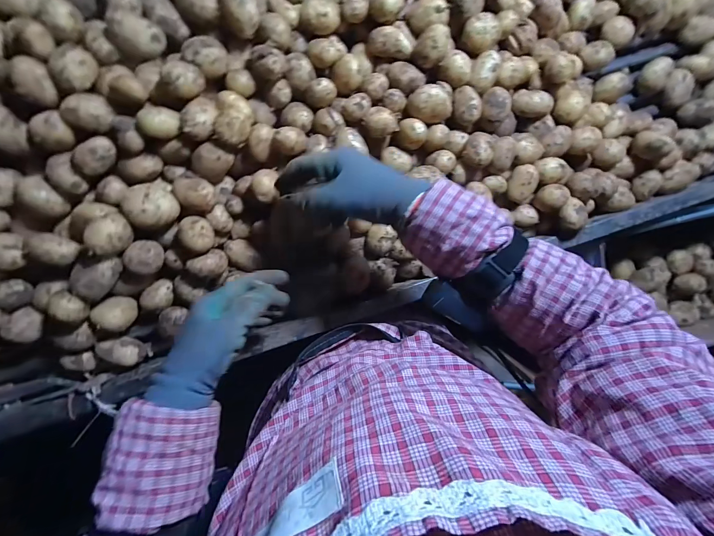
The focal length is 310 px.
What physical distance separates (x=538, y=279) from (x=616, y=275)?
51.1 centimetres

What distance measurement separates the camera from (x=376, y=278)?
1.539 ft

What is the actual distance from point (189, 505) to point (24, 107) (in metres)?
0.49

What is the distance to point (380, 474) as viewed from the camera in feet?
0.47

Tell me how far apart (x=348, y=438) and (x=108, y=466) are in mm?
230

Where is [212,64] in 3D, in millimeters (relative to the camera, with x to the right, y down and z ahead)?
(-184, -260, 401)

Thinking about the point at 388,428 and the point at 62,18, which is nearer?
the point at 388,428

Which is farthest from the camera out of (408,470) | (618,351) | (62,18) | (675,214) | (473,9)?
(675,214)

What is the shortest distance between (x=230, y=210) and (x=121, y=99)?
0.17 metres

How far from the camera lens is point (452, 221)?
0.950 feet

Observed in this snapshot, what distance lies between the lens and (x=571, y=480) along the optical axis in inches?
5.83

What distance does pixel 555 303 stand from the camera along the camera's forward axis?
274mm

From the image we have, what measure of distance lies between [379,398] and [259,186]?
1.026ft

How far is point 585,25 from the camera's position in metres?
0.47

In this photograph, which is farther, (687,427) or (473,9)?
(473,9)

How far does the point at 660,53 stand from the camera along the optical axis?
50.7 centimetres

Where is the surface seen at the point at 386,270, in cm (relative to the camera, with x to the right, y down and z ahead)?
(4.3, 0.4, 46.9)

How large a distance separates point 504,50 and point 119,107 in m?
0.53

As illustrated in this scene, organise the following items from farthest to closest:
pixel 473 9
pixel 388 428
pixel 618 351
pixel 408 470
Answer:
pixel 473 9 → pixel 618 351 → pixel 388 428 → pixel 408 470

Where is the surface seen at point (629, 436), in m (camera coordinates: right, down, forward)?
(0.174, 0.108, 0.201)

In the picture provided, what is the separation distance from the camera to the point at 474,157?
426 mm

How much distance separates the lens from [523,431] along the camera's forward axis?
177 mm
